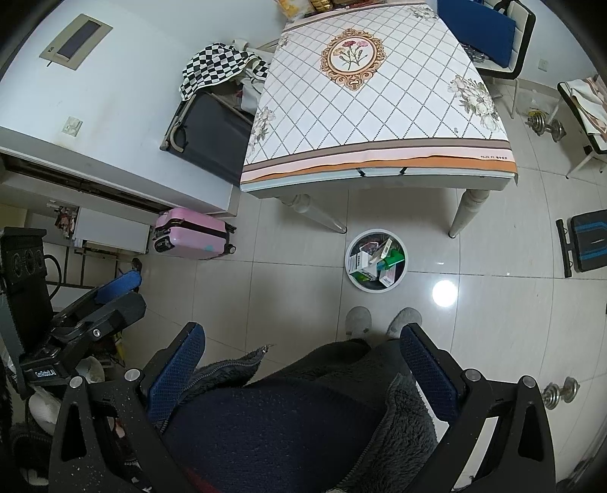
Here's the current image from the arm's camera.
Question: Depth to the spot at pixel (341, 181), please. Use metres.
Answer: about 0.510 m

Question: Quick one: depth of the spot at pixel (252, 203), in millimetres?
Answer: about 1572 mm

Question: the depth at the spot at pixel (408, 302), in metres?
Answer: about 1.031 m

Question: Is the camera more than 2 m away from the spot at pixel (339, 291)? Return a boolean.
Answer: false

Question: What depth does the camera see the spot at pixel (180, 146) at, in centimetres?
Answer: about 106.0 cm

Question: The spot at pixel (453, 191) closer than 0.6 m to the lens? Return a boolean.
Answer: false

